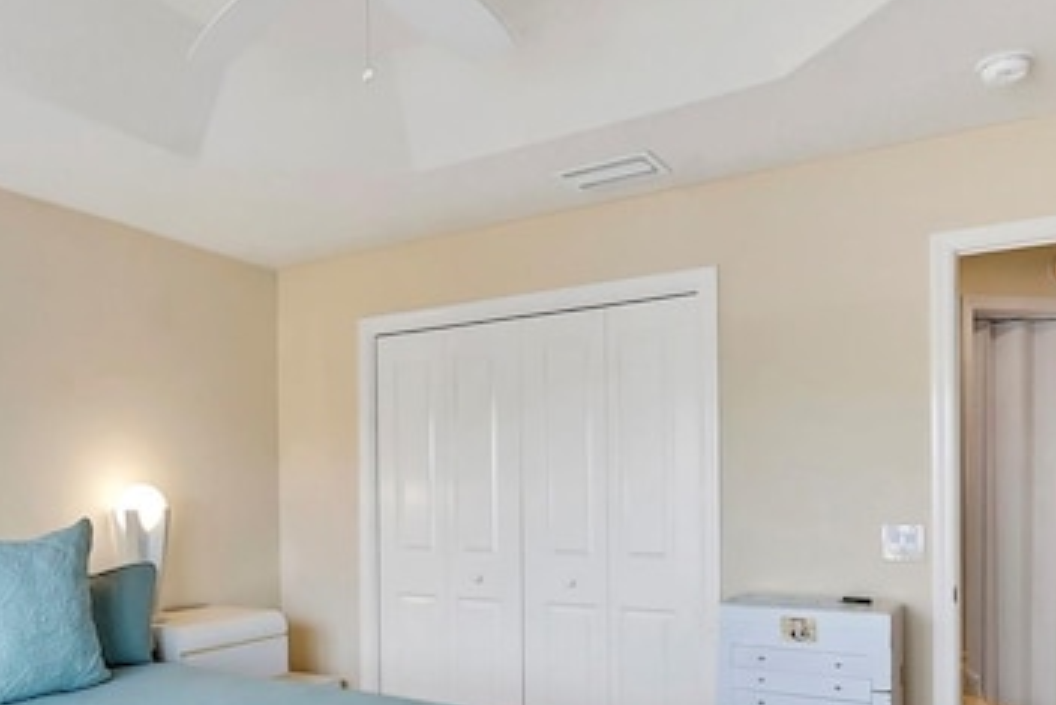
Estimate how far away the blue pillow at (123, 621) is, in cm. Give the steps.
Opposite edges: (122, 564), (130, 666)
Physical size ≈ 36.4 cm
Size in the image = √((130 − 122)² + (666 − 564)²) = 102 px
Focal length ≈ 890 px
Distance from the camera = focal length × physical size / size in the image = 890 × 36.4 / 102 = 317.6 cm
